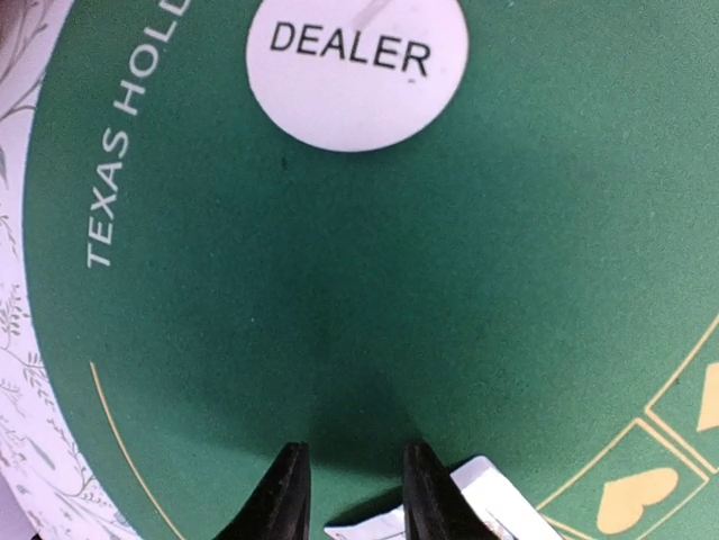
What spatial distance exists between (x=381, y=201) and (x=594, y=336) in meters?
0.060

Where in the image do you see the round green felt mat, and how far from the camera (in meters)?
(337, 293), 0.087 meters

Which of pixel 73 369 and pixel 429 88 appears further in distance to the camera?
pixel 73 369

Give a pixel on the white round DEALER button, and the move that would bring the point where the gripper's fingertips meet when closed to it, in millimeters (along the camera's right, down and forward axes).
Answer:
(355, 70), offset (-1, -91, -22)

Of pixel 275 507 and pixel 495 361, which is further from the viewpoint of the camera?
pixel 495 361

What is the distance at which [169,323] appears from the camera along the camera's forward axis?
9.8 centimetres

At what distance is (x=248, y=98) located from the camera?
80mm

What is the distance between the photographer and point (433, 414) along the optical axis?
0.090 metres

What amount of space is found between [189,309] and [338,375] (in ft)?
0.141

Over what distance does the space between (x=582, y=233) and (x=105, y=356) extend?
0.142 metres

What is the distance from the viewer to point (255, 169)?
0.083 metres

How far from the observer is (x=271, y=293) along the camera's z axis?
0.090 m

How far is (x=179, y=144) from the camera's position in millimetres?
85

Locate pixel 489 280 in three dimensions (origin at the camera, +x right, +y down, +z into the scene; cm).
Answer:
(2.9, 0.3, 8.0)

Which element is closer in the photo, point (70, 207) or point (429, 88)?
point (429, 88)

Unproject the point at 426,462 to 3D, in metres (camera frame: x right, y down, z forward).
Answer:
(0.016, 0.046, 0.079)

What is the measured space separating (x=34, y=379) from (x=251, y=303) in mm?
130

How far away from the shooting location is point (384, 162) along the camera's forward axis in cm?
7.8

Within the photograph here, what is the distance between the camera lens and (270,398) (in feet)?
0.318
